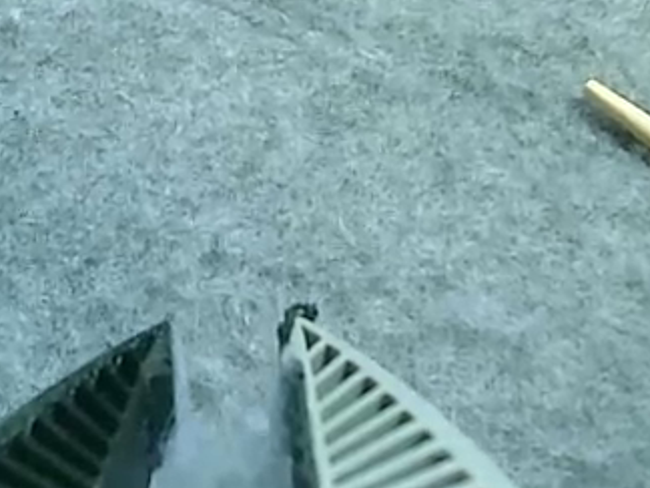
Prompt: How far does point <61, 139> lie from the point of view of this shot?
Response: Approx. 8.4 inches.

Prompt: What distance is point <133, 227> from the camera at?
Response: Approx. 8.0 inches.

Prompt: Say the depth of point <520, 284>.
Response: Approx. 8.0 inches.

Prompt: How far would I have to move to get from point <227, 426> to point <137, 113> in a straight line?
Response: Approx. 3.1 inches.

Prompt: Point <137, 113> or point <227, 426>: which one is farther away from the camera?
Response: Point <137, 113>.

